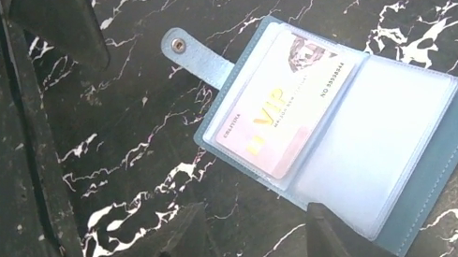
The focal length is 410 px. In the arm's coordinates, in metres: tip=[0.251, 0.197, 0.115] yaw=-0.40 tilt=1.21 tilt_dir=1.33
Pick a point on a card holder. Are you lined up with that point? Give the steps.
Card holder: at (416, 163)
Going straight down, the gripper lands at: (322, 238)
Error right in the image ≈ 0.057 m
Error up in the image ≈ 0.032 m
Image right, in the arm's axes = (cos(yaw), sin(yaw)) = (cos(-0.40), sin(-0.40)) = (0.921, -0.389)
Image up, in the arm's axes = (-sin(yaw), cos(yaw)) = (0.389, 0.921)
Move = error right × image right + error up × image up = 0.057 × (0.921, -0.389) + 0.032 × (0.389, 0.921) = (0.065, 0.007) m
New position = tip + move = (0.251, 0.197) + (0.065, 0.007) = (0.316, 0.204) m
Distance to move = √(0.065² + 0.007²) = 0.065 m
Lined up (within 0.02 m)? 0.065 ≥ 0.02, so no
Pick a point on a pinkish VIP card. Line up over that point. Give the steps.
Pinkish VIP card: at (284, 111)
Going straight down, the gripper lands at: (322, 238)
Error right in the image ≈ -0.016 m
Error up in the image ≈ 0.079 m
Image right, in the arm's axes = (cos(yaw), sin(yaw)) = (cos(-0.40), sin(-0.40)) = (0.921, -0.389)
Image up, in the arm's axes = (-sin(yaw), cos(yaw)) = (0.389, 0.921)
Move = error right × image right + error up × image up = -0.016 × (0.921, -0.389) + 0.079 × (0.389, 0.921) = (0.016, 0.079) m
New position = tip + move = (0.251, 0.197) + (0.016, 0.079) = (0.267, 0.276) m
Distance to move = √(0.016² + 0.079²) = 0.081 m
Lined up already (within 0.02 m)? 0.081 ≥ 0.02, so no
